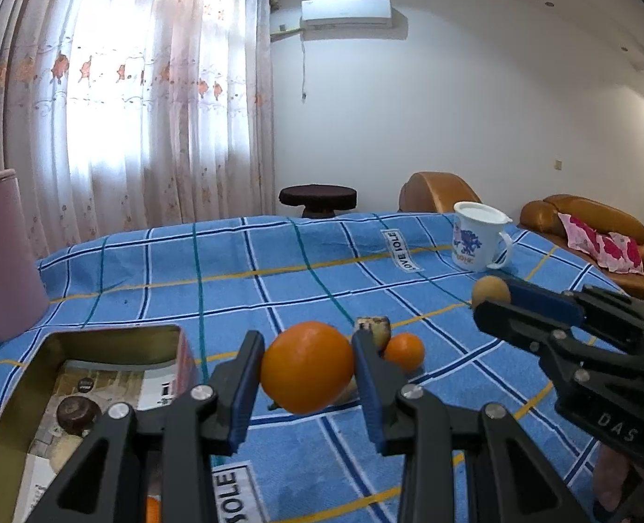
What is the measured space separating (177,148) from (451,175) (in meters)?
1.524

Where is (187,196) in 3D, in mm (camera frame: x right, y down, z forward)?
(-737, -364, 1423)

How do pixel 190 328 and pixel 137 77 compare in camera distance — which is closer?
pixel 190 328

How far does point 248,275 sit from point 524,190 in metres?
2.890

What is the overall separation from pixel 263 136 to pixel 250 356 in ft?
7.925

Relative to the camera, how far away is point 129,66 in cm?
83.0

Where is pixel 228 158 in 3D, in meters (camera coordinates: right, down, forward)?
(-0.671, -0.749, 1.892)

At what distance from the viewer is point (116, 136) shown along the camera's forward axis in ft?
2.974

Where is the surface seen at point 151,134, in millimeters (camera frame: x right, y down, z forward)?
(-818, -623, 1098)

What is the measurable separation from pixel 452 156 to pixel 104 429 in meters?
2.730

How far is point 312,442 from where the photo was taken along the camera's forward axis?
0.162m

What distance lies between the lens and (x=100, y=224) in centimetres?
93.1

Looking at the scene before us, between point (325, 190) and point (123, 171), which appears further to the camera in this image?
point (325, 190)

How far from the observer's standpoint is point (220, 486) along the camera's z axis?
0.406 feet

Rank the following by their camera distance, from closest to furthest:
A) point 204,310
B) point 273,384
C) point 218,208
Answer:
point 273,384 < point 204,310 < point 218,208

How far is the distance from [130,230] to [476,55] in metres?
3.008

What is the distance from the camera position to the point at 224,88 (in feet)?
5.273

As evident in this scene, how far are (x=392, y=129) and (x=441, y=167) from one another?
1.817 ft

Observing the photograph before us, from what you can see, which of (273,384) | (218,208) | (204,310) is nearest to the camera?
(273,384)

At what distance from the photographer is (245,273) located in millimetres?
383

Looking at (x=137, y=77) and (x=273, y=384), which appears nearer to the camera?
(x=273, y=384)

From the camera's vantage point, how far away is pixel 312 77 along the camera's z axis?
2.192 metres

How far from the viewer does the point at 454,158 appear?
2.268 meters
